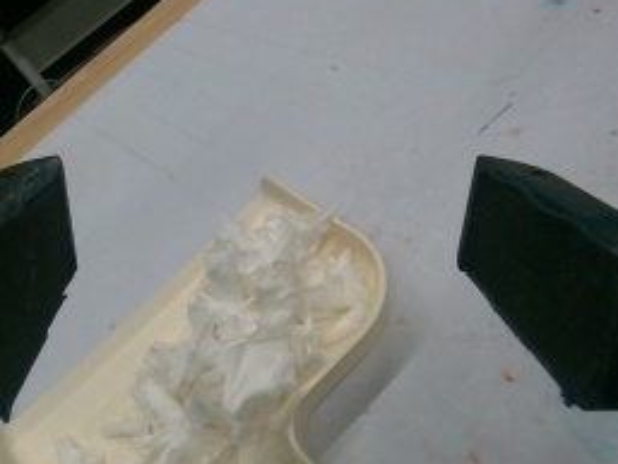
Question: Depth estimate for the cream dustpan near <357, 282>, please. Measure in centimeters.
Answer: Roughly 21 cm from the viewpoint.

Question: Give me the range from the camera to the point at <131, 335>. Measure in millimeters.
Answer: The depth is 242 mm.

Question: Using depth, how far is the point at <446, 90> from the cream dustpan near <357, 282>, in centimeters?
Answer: The distance is about 13 cm.

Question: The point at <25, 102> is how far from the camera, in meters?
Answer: 1.53 m, roughly.

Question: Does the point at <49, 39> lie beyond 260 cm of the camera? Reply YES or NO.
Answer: NO

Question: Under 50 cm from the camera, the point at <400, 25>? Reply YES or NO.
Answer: YES

